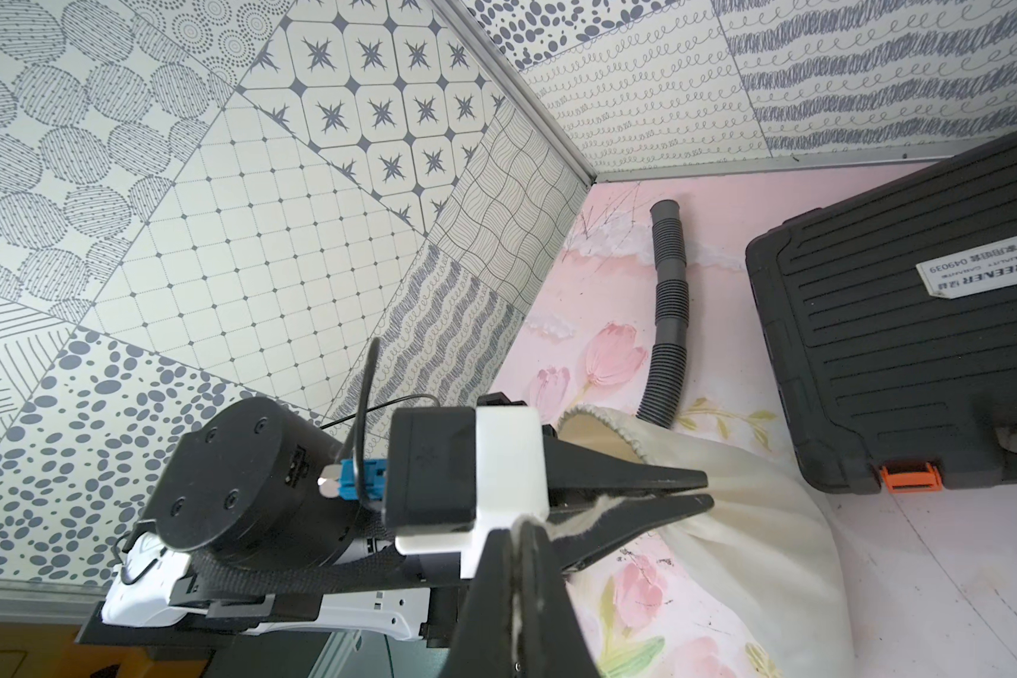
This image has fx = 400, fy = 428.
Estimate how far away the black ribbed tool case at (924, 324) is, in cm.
35.6
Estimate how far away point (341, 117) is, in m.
0.64
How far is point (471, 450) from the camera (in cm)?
11.6
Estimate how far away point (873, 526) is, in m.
0.37
